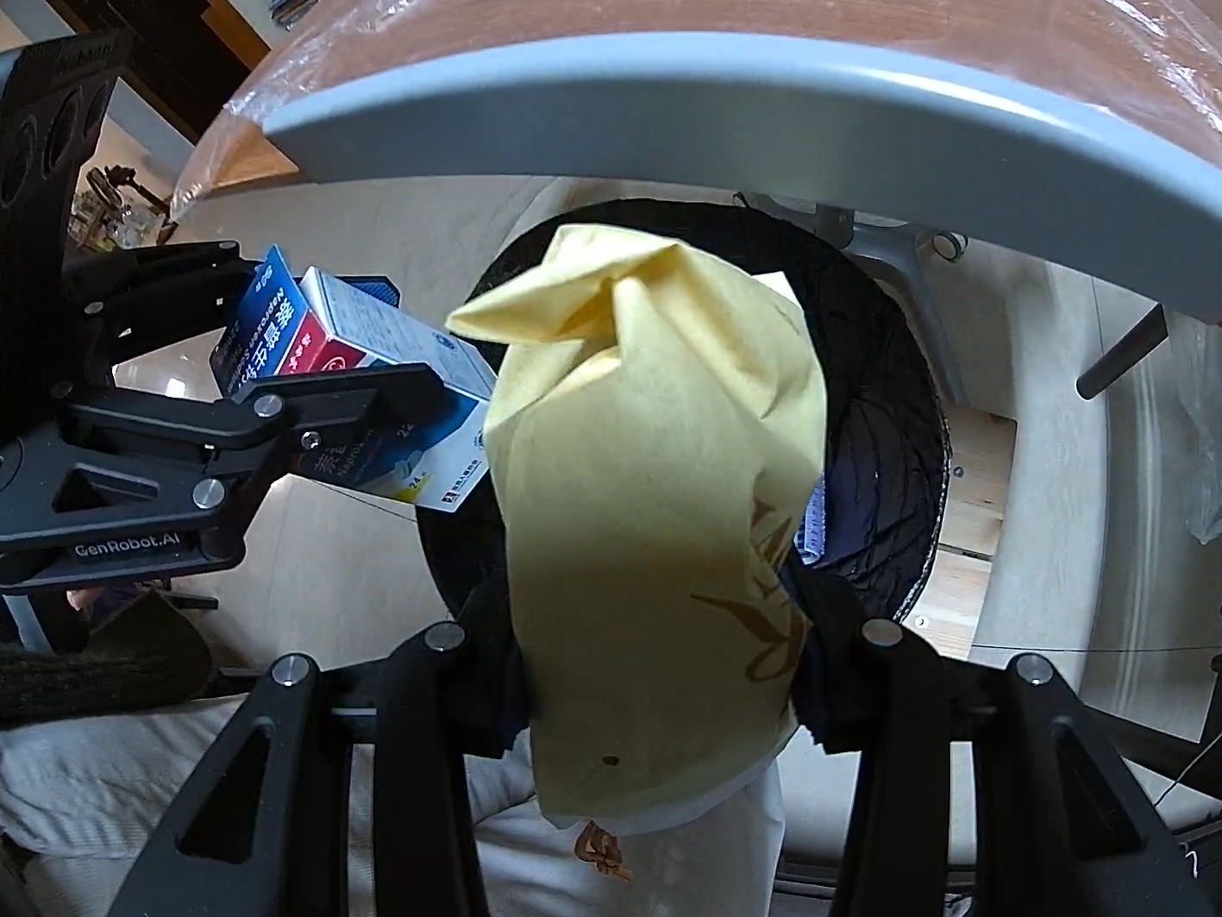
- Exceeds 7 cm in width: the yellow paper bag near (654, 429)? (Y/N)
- N
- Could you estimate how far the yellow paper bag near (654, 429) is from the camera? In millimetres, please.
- Maybe 72 mm.
